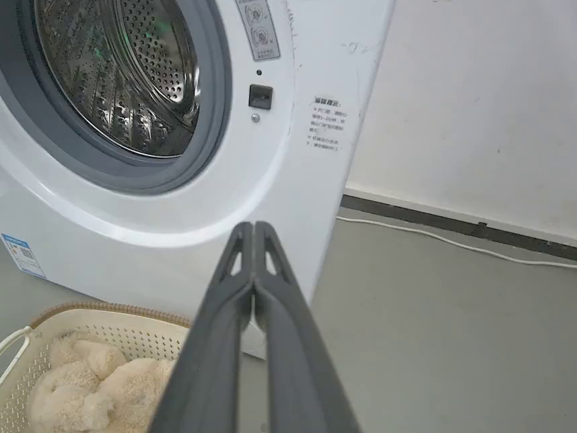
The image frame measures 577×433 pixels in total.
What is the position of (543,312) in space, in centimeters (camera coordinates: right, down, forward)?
(55.8, 21.1, 78.3)

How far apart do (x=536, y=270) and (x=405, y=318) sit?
0.408 m

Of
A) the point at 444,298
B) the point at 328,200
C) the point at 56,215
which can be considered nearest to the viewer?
the point at 328,200

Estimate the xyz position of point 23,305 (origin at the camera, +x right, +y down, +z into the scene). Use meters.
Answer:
(-0.545, 0.184, 0.607)

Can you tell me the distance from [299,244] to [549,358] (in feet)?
2.085

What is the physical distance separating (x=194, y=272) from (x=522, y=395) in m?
0.626

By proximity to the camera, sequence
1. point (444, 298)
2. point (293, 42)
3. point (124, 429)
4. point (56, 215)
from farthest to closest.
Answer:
point (444, 298) → point (56, 215) → point (124, 429) → point (293, 42)

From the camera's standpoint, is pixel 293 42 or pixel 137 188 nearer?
pixel 293 42

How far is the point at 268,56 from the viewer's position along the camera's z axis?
0.292 metres

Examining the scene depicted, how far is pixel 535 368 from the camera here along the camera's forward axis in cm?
67.6

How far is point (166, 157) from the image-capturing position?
48.8 cm

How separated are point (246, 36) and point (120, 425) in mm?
479

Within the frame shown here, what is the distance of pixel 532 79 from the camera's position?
0.706 m

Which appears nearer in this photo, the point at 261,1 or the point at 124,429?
the point at 261,1

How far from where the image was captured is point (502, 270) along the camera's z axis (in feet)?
2.858

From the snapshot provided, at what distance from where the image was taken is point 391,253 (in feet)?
2.875

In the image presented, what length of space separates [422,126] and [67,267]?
0.820 m

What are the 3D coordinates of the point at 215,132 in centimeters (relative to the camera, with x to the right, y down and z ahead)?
(-8.0, -9.1, 34.7)

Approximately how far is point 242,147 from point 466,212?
75.5cm

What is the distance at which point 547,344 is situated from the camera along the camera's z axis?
0.721 meters

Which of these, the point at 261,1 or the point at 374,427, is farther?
the point at 374,427

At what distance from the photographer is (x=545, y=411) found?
613 millimetres

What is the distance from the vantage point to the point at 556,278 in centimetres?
86.8
